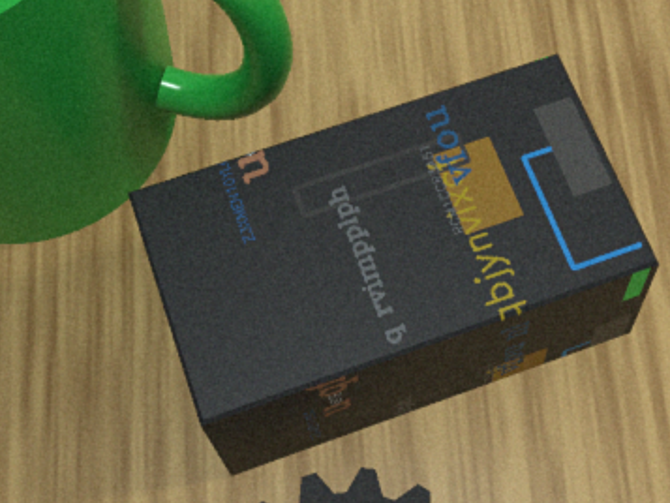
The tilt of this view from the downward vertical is 24°.
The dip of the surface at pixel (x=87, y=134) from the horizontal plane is 85°.
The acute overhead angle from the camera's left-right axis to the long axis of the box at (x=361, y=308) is 19°.
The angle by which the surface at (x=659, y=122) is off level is 0°.
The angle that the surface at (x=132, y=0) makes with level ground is 86°.
